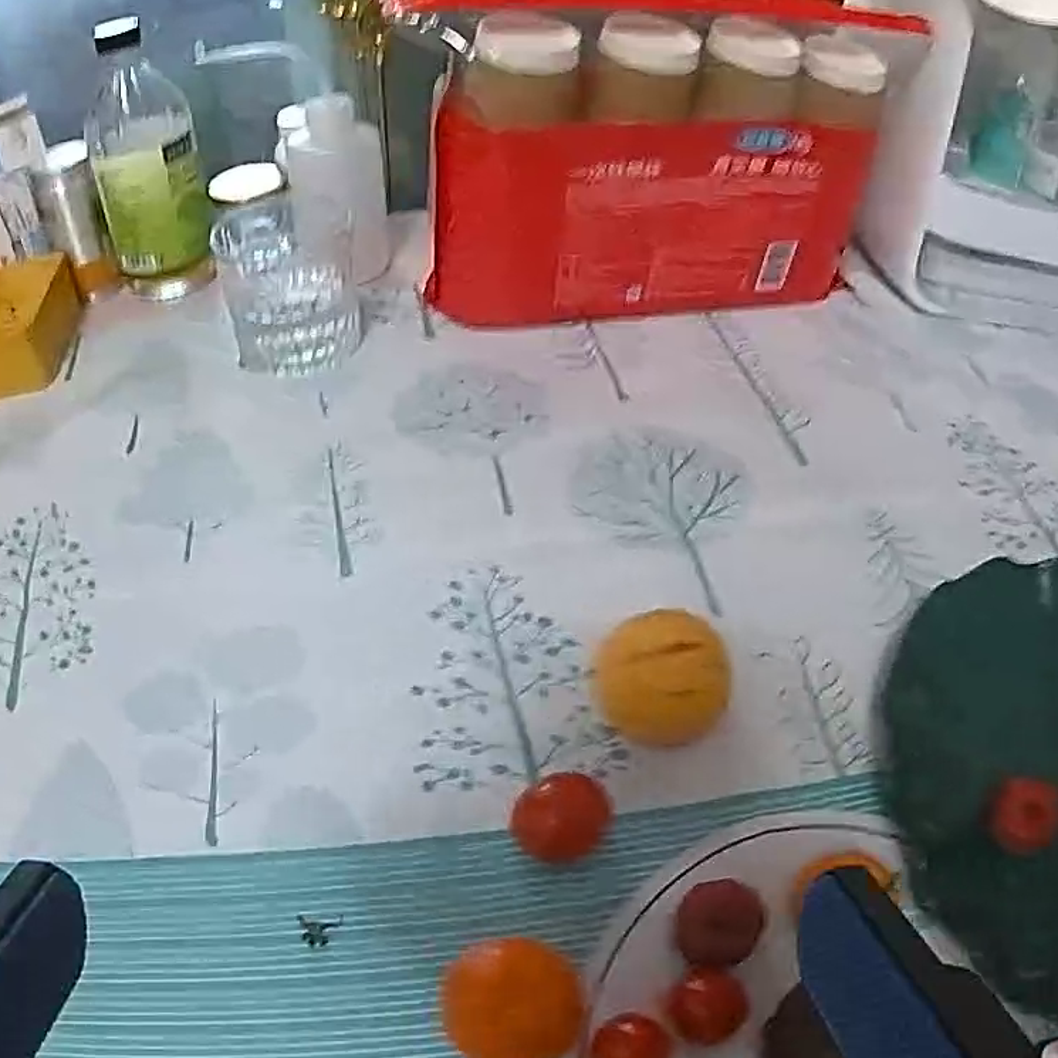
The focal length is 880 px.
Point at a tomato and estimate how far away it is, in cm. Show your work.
Pixel: (561, 817)
Edge pixels: (519, 847), (604, 790)
Span in pixels = √((604 − 519)² + (847 − 790)²) = 102 px
Actual span ≈ 3.7 cm
Depth = focal length × actual span / span in pixels = 880 × 3.7 / 102 = 31.9 cm
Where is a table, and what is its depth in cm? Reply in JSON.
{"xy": [225, 547], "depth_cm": 41.7}
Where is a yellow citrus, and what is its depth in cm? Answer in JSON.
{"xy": [661, 678], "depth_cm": 30.9}
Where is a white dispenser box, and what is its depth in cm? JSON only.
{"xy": [1034, 149], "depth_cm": 42.4}
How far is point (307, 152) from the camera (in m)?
0.486
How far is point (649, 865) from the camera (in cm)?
31.3
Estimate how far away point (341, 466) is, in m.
0.447
